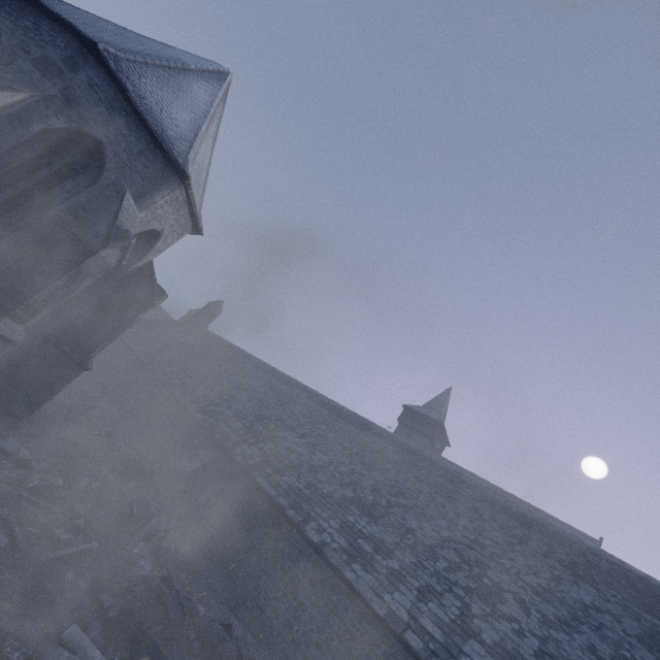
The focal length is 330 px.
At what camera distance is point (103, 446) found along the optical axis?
11852 mm

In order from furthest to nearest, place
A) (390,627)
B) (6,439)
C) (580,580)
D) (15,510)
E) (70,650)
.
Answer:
(580,580) → (390,627) → (6,439) → (15,510) → (70,650)

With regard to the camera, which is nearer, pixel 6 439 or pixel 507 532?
pixel 6 439

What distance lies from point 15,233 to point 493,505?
17.9 m

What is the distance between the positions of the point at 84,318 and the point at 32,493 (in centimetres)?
481

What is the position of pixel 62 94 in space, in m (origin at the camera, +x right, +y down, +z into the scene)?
(-5.52, -4.86, 6.81)

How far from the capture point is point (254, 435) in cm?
1584

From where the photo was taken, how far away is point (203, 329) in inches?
1438

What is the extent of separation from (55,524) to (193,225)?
27.9 feet

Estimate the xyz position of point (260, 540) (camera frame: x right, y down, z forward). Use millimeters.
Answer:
(-2330, 7060, 11047)

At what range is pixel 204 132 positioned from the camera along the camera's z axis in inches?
396

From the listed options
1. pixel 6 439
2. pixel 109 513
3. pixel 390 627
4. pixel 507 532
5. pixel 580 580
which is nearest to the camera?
pixel 6 439

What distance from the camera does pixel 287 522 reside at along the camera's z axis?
11156 millimetres

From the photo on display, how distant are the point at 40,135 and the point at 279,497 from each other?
1202 centimetres

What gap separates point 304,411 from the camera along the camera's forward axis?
2014cm

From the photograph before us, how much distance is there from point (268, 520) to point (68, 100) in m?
12.7

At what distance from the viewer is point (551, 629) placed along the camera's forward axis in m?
8.73

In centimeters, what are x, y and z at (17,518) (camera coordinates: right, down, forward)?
(-557, 335, 588)

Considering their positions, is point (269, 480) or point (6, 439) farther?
point (269, 480)

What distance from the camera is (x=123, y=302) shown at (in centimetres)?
1007

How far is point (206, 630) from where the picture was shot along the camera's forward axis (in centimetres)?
666

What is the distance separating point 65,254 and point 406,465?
1527 centimetres

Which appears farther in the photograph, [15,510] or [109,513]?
[109,513]
